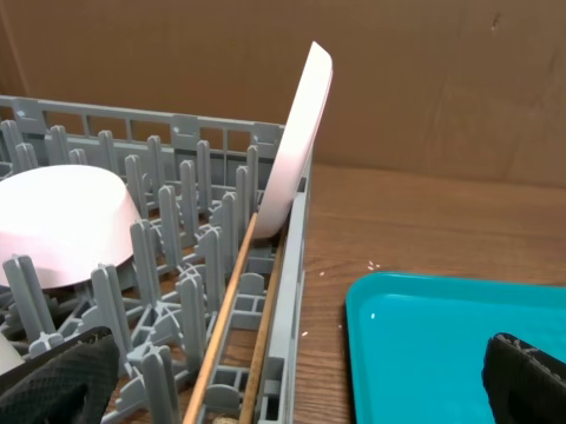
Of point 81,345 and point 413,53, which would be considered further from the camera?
point 413,53

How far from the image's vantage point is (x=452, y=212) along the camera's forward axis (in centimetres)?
50.8

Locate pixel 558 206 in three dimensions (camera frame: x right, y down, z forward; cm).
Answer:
(40.8, -0.8, 54.2)

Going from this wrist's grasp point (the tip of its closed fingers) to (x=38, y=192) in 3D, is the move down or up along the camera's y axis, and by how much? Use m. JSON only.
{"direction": "up", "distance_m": 0.048}

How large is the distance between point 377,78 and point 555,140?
29.7 centimetres

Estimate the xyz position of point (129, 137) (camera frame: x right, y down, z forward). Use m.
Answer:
(-0.182, -0.089, 0.464)

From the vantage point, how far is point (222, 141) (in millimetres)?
460

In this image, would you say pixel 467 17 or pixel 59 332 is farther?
pixel 467 17

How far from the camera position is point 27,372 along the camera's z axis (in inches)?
2.76

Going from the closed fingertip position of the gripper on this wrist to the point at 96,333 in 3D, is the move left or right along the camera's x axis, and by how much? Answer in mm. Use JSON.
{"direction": "left", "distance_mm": 47}

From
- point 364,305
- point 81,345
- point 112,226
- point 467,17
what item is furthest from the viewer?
point 467,17

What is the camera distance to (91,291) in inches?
11.66

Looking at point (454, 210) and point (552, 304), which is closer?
point (552, 304)

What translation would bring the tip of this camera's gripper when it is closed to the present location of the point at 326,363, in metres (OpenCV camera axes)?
(0.029, 0.081, 0.194)

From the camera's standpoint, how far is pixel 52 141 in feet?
1.387

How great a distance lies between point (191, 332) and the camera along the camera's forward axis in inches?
9.38

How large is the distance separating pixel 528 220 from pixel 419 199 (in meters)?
0.148

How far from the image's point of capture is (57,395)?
7.5 centimetres

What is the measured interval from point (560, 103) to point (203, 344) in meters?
0.592

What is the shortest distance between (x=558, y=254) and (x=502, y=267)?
89mm

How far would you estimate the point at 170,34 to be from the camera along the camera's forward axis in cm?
53.8

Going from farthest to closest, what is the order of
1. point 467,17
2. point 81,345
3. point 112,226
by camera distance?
1. point 467,17
2. point 112,226
3. point 81,345

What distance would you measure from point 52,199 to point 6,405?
25.5cm

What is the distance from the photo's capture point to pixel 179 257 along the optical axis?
34.8 cm

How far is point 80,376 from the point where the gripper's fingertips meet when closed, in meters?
0.048

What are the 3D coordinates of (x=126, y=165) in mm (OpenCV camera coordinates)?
(-147, -44, 370)

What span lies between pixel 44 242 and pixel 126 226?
2.18 inches
